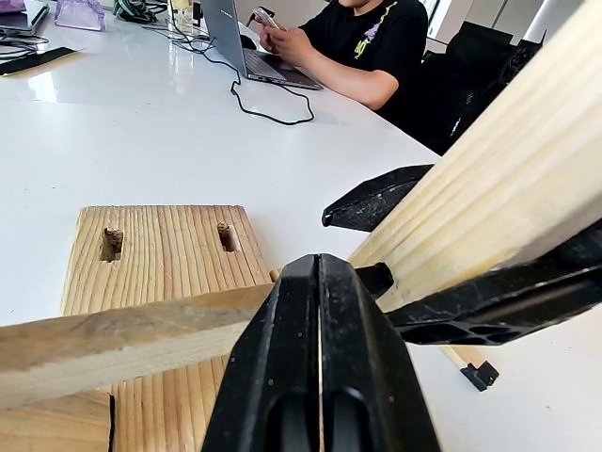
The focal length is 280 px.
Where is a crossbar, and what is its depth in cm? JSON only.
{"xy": [95, 348], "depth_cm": 9.8}
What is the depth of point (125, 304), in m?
0.174
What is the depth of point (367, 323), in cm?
6.2
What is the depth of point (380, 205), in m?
0.126
